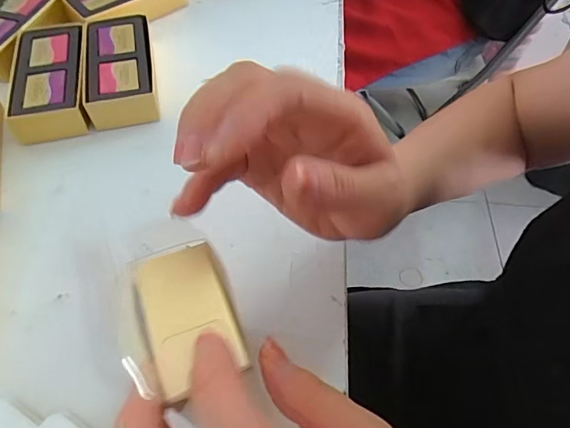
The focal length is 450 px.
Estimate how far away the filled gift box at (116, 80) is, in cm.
41.3
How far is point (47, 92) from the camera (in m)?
0.385
